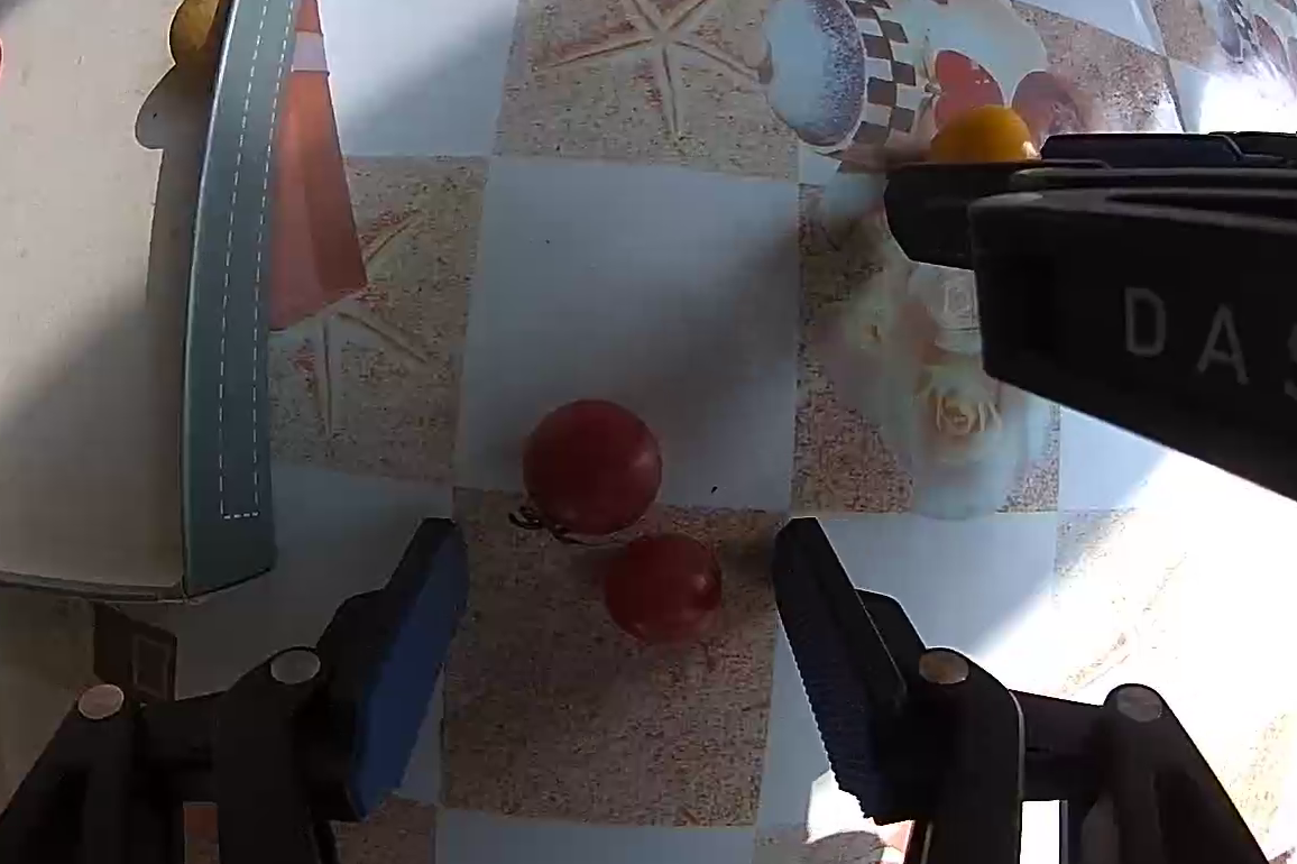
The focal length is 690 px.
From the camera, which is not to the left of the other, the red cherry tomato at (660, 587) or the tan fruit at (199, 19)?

The red cherry tomato

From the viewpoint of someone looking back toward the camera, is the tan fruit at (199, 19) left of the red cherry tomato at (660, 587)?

No

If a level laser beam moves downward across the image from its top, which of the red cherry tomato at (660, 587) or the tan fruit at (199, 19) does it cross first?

The tan fruit

